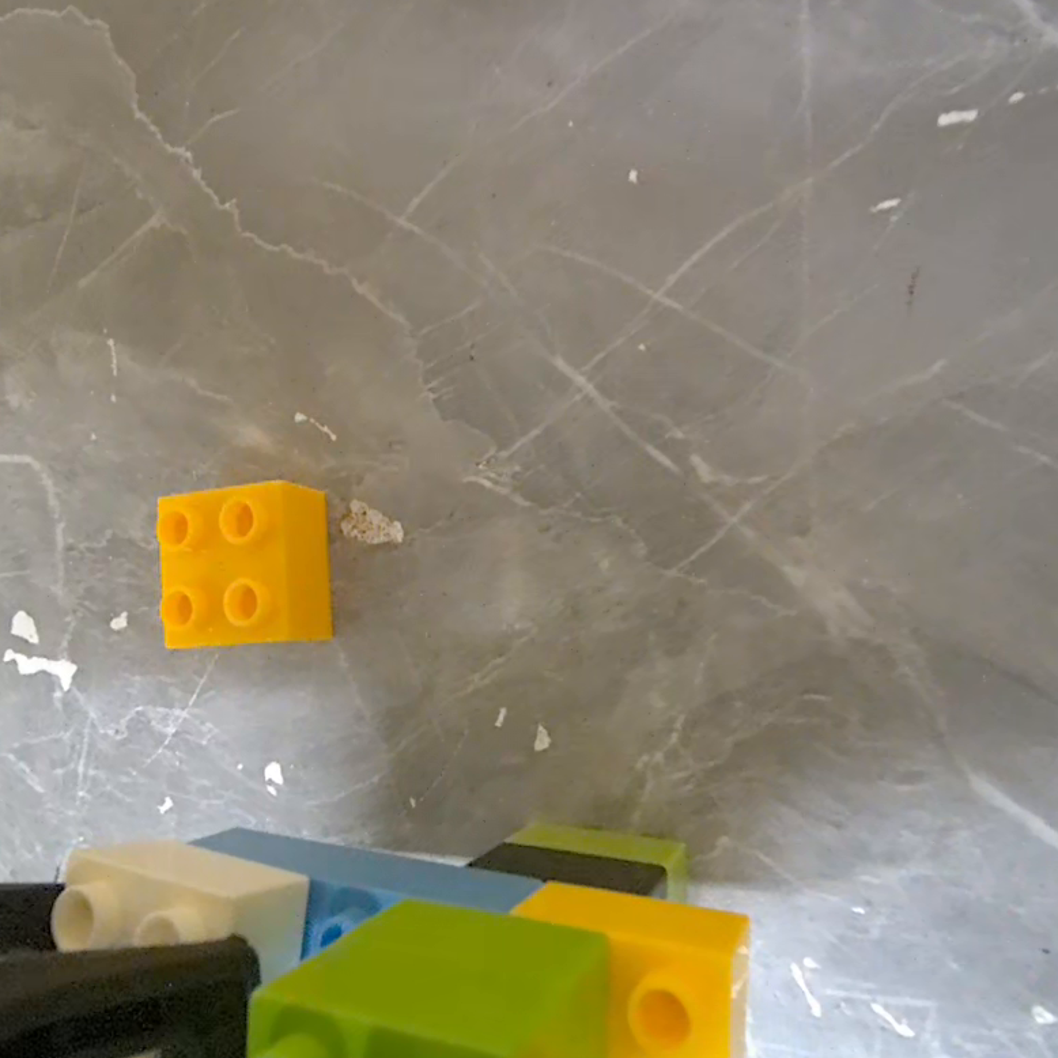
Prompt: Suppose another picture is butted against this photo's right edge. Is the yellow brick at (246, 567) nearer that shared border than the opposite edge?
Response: no

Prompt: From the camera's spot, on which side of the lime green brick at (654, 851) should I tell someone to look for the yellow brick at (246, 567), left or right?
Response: left

